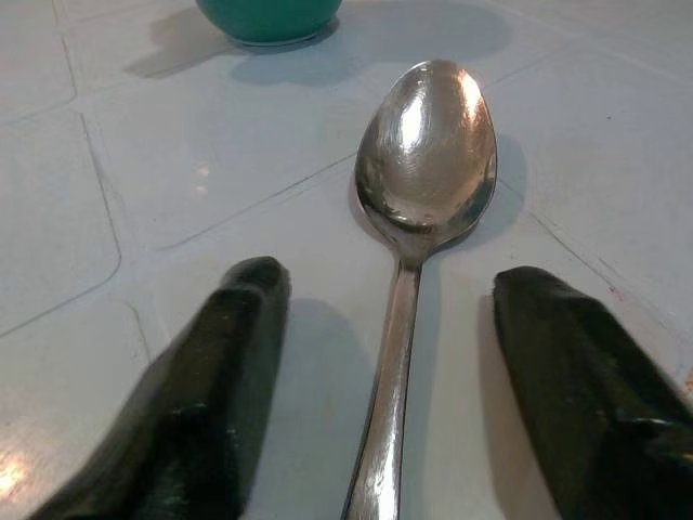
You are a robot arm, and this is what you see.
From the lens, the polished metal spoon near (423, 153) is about 12.5 centimeters away.
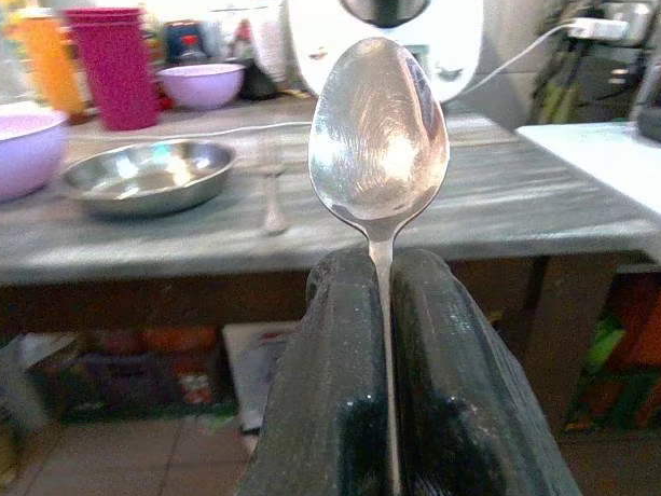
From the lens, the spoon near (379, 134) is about 12.2 centimeters away.
